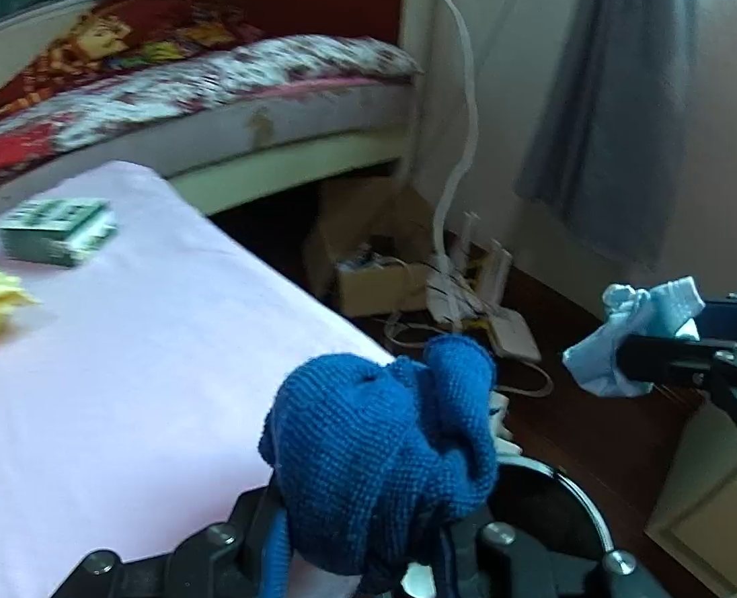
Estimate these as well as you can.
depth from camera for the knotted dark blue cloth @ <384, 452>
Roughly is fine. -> It's roughly 8 centimetres from the lens.
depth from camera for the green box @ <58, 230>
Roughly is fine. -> It's roughly 25 centimetres from the lens.
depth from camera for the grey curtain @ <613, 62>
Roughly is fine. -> It's roughly 49 centimetres from the lens.
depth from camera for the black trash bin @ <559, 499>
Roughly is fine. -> It's roughly 36 centimetres from the lens.
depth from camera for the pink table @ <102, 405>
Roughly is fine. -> It's roughly 17 centimetres from the lens.
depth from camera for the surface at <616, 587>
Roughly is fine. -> It's roughly 5 centimetres from the lens.
